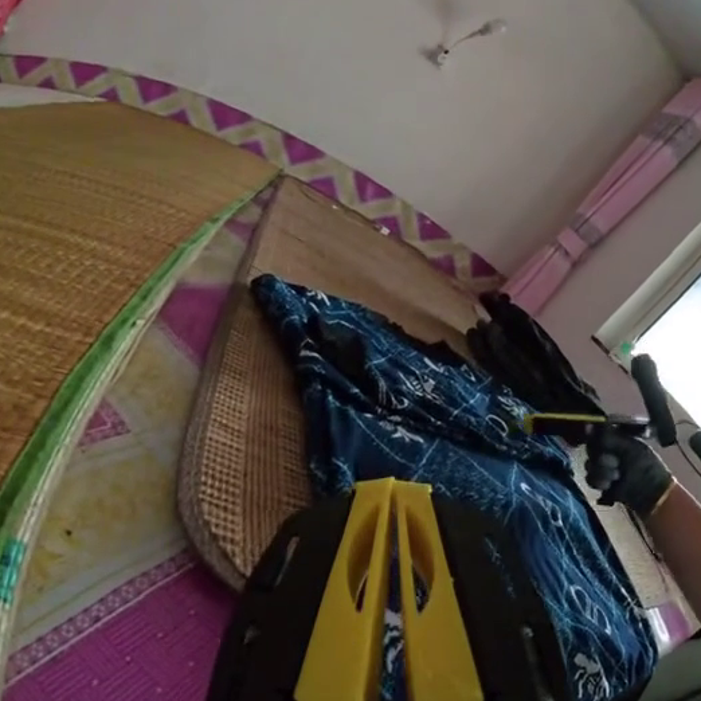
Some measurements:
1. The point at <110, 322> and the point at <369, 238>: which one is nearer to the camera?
The point at <110, 322>.
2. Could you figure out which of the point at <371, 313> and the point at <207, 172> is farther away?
The point at <207, 172>.
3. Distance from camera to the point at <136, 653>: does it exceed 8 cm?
Yep.
